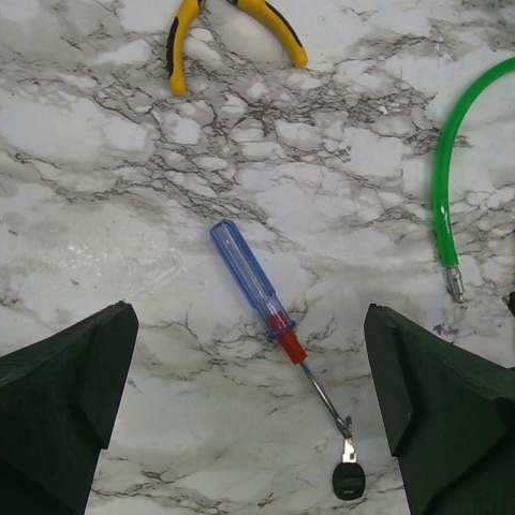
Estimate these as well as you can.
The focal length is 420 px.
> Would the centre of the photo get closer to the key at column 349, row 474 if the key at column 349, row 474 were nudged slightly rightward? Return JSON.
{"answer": "no"}
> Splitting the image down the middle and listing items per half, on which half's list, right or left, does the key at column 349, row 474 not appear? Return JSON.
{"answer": "left"}
